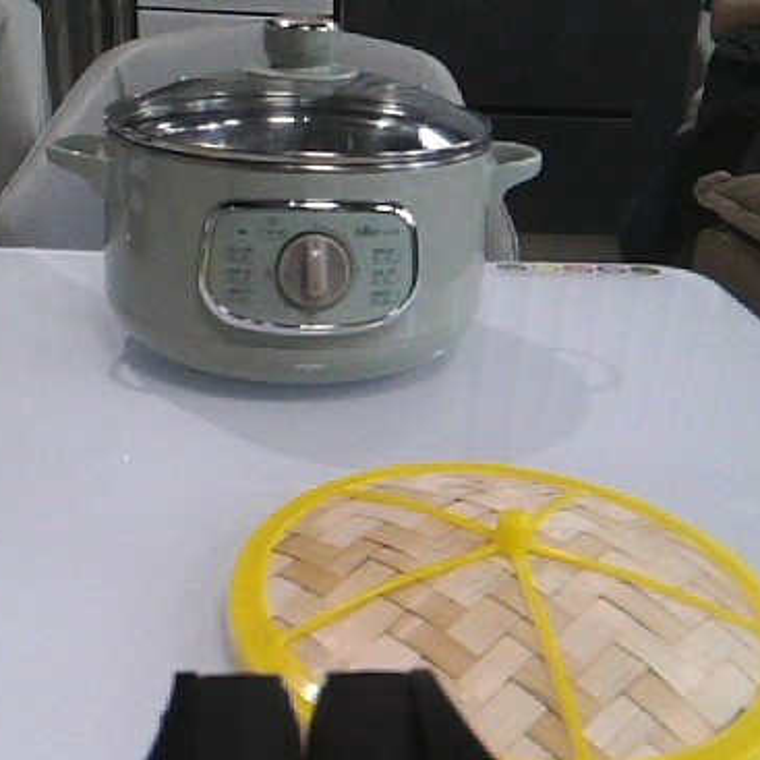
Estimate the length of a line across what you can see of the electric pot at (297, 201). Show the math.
Physical span ≈ 25.9 cm
Opposite edges: (112, 104), (467, 326)
Span in pixels = √((467 − 112)² + (326 − 104)²) = 419 px
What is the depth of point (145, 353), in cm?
67.0
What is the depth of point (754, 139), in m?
1.960
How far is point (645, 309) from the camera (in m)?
0.786
